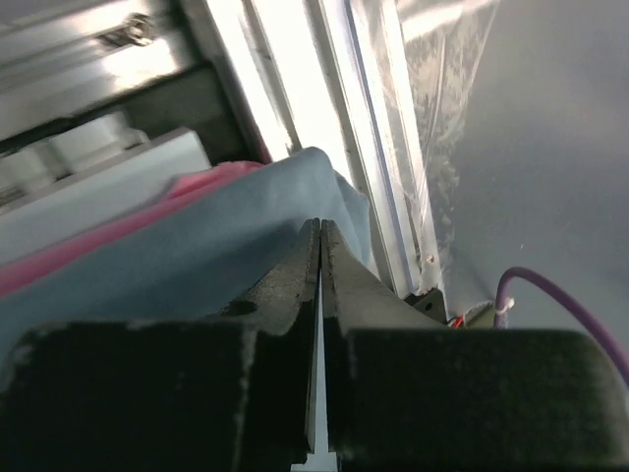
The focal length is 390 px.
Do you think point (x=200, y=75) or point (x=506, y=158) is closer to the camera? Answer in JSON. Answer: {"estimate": "point (x=200, y=75)"}
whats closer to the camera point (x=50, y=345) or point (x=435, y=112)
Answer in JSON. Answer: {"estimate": "point (x=50, y=345)"}
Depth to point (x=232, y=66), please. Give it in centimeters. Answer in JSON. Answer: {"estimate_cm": 16.6}
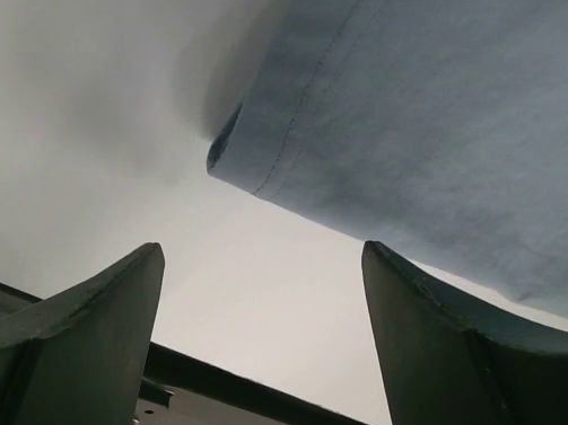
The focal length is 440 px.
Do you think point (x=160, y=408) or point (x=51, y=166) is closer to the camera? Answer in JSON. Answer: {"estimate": "point (x=51, y=166)"}
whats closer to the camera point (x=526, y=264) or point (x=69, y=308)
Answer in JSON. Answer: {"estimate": "point (x=69, y=308)"}
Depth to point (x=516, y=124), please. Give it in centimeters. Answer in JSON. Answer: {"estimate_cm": 15.5}
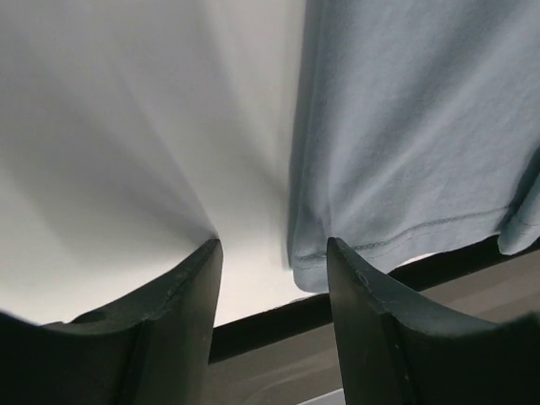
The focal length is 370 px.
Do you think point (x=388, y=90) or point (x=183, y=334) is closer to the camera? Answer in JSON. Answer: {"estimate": "point (x=183, y=334)"}
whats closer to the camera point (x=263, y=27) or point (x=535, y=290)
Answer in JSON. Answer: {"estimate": "point (x=263, y=27)"}
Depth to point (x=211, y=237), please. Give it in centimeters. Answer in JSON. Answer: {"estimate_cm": 14.5}
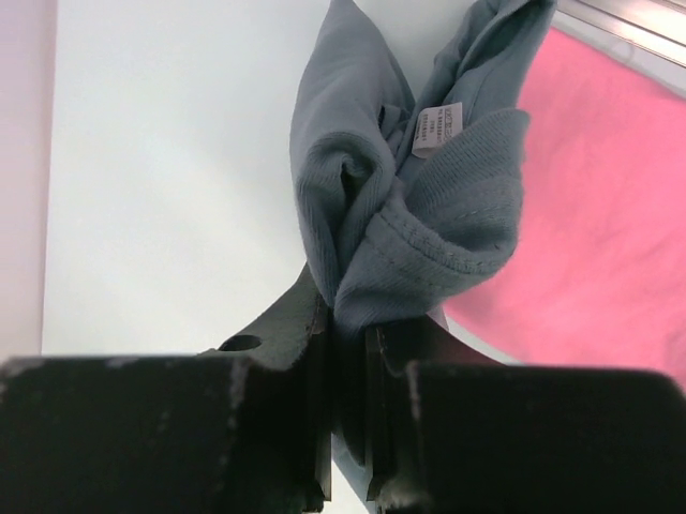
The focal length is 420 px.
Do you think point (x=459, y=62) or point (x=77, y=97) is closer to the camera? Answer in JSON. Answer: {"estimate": "point (x=459, y=62)"}
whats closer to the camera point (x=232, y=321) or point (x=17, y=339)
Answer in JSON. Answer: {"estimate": "point (x=232, y=321)"}
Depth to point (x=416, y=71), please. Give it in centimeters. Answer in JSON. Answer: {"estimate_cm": 33.2}
